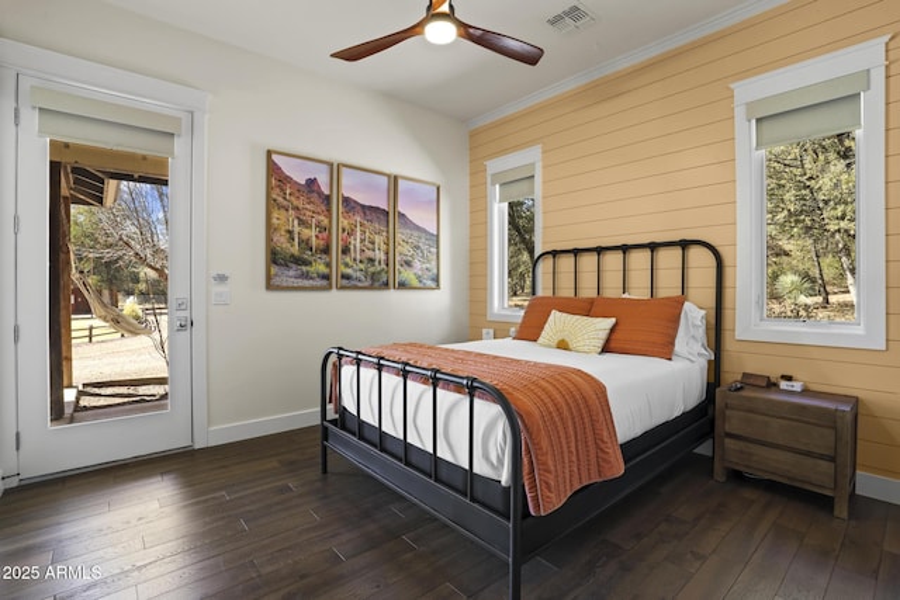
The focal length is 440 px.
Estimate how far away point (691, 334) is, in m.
2.96
